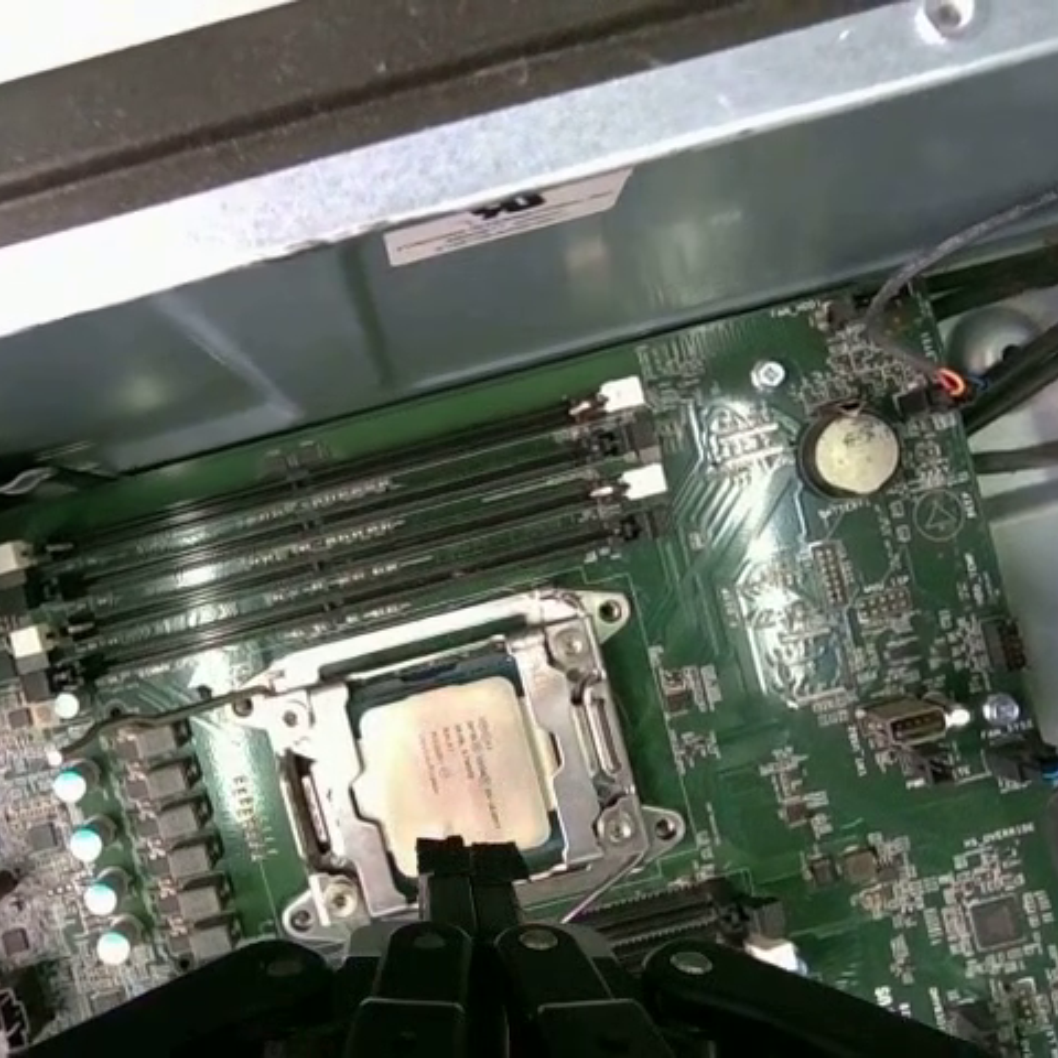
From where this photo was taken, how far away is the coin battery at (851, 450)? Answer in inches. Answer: Approximately 8.2 in.
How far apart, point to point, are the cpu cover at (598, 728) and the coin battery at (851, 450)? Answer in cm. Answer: Around 9.0 cm, point to point.
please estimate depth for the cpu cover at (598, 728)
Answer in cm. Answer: Estimated at 21.0 cm.
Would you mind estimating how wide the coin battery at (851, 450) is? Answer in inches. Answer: Roughly 0.9 in.
